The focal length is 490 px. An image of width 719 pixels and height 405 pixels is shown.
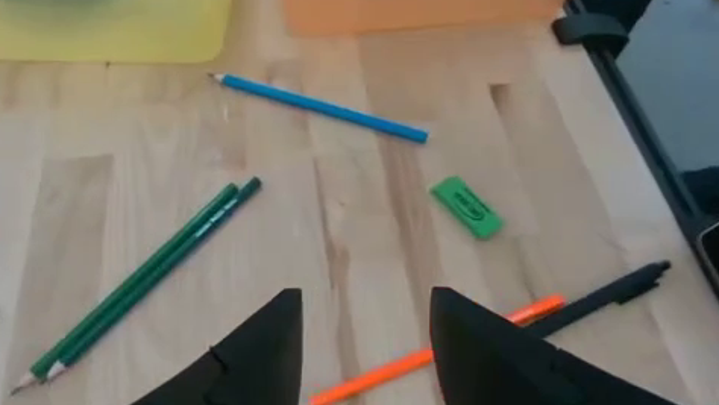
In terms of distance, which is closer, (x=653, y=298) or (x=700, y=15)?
(x=653, y=298)

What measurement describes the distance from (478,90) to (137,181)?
0.261 metres

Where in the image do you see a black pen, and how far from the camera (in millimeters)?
(609, 291), 298 millimeters

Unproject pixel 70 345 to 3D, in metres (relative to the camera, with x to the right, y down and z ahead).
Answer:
(-0.162, 0.080, 0.259)

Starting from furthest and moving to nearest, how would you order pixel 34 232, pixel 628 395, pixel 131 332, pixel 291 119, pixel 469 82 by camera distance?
pixel 469 82 → pixel 291 119 → pixel 34 232 → pixel 131 332 → pixel 628 395

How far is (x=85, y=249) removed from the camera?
11.66 inches

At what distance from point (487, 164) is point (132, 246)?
24.4cm

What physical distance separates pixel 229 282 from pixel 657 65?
1.780 meters

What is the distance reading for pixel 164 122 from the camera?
354 millimetres

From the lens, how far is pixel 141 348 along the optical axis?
0.874 feet

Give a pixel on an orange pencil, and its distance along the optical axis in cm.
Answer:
[419,358], 27.2 cm

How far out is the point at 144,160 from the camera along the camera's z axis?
336 mm

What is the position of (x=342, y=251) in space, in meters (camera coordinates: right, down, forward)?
(-0.012, 0.031, 0.308)

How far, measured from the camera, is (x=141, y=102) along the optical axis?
0.363 metres

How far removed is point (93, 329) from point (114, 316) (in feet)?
0.044

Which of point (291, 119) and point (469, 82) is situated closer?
point (291, 119)

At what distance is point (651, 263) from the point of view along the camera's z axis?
31.9 cm

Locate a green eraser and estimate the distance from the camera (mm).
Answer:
(464, 207), 326 mm

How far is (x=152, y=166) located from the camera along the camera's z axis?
33.3 cm

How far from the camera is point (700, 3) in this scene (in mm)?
1845
